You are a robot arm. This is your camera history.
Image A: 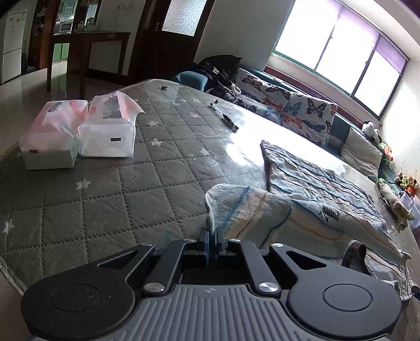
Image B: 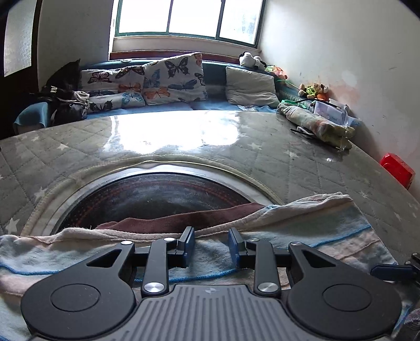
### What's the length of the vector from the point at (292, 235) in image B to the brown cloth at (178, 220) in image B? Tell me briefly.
It's about 4.4 in.

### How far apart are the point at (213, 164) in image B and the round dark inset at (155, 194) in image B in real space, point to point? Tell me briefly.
My estimate is 3.8 in.

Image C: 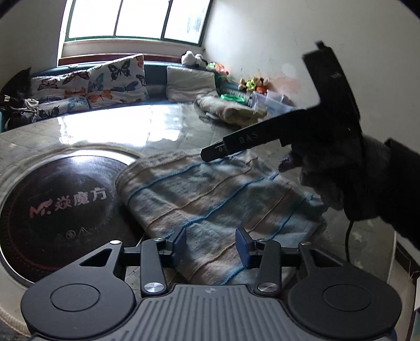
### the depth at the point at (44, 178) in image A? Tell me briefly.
About 7.7 in from the camera.

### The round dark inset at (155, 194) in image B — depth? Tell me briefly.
Roughly 8.4 in from the viewpoint.

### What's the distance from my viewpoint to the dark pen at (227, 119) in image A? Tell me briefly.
Somewhere near 19.1 in.

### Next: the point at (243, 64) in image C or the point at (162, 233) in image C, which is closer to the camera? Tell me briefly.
The point at (162, 233) in image C is the nearer one.

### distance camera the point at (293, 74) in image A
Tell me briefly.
I'd estimate 86.8 in.

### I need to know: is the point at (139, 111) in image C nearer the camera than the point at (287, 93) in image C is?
yep

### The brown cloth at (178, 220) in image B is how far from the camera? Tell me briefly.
Close to 7.0 in.

